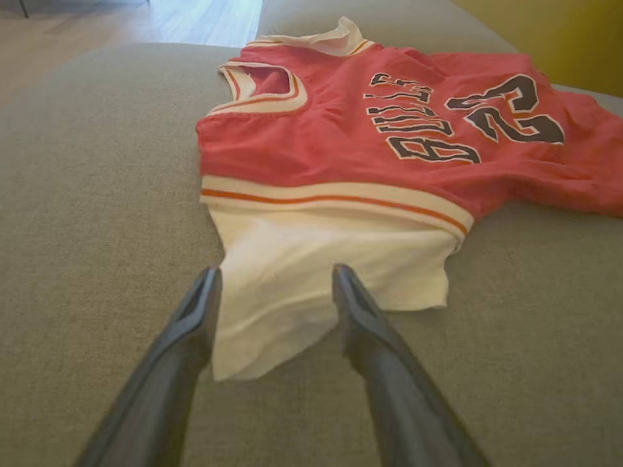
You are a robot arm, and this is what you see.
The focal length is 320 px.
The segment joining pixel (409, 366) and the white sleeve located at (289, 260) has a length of 0.079 metres.
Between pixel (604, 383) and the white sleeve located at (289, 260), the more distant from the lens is pixel (604, 383).
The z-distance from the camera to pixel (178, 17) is 1.482 metres.
